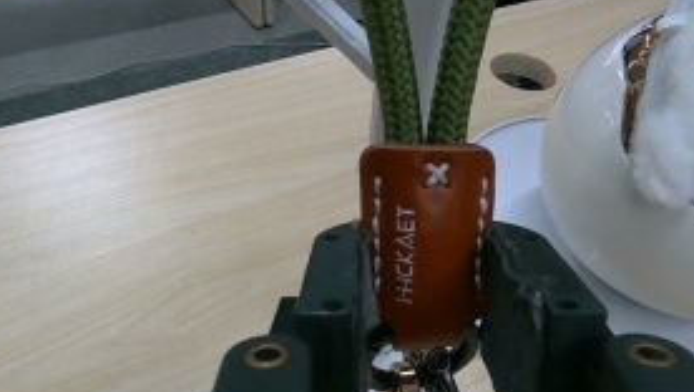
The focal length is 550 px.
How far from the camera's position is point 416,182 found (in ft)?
0.295

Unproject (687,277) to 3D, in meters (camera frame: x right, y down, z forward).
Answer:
(0.121, 0.029, 0.183)

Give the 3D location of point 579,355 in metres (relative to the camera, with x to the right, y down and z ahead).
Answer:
(0.031, 0.021, 0.070)

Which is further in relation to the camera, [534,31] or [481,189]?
[534,31]

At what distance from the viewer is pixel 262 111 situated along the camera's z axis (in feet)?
1.113

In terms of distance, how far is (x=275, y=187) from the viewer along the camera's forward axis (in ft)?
0.961

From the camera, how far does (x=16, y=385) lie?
0.211 m

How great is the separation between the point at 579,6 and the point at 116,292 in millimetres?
448

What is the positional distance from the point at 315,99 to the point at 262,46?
1260 millimetres

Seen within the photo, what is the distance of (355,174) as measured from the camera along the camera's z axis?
304 millimetres

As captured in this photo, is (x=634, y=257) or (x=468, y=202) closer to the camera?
(x=468, y=202)

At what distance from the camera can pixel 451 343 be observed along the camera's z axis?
9.2 cm

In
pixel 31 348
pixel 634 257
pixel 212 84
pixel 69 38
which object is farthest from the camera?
pixel 69 38

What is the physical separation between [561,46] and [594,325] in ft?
1.335

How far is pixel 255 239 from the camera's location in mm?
267

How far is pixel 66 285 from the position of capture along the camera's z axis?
0.802 ft

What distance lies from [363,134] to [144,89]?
1.174 meters
